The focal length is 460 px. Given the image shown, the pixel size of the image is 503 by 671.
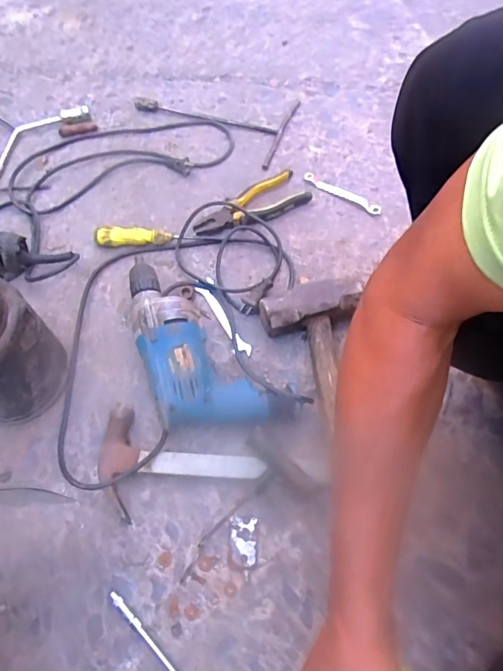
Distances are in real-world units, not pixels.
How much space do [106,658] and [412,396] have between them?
17.15 inches

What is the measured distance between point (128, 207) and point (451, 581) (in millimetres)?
706

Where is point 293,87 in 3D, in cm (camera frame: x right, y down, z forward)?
(8.2, -48.3, 88.8)

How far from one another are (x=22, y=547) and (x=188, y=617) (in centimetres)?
20.8

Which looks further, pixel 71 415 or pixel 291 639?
pixel 71 415

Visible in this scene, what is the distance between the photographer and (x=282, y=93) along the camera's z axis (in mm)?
880

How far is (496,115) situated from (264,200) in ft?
1.606

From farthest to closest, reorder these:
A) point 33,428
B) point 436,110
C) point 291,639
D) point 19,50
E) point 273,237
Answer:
point 19,50, point 273,237, point 33,428, point 291,639, point 436,110

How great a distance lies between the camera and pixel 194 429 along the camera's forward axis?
590mm

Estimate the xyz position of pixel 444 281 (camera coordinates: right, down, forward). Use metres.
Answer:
(0.119, -0.033, 0.281)

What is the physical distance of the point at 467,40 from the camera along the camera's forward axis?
30.8cm

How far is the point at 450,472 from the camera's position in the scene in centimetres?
56.0

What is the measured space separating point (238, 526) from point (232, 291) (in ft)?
1.028

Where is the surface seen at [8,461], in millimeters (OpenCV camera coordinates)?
(-309, 161, 579)

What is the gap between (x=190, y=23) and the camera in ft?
3.282

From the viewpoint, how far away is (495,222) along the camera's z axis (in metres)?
0.240

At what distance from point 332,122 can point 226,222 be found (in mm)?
310

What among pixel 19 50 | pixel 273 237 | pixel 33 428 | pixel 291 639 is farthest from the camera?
pixel 19 50

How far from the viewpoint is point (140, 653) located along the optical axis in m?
0.483

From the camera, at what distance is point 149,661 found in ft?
1.569

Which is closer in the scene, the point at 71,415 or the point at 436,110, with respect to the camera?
the point at 436,110

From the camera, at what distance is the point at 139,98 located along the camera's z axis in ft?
2.837
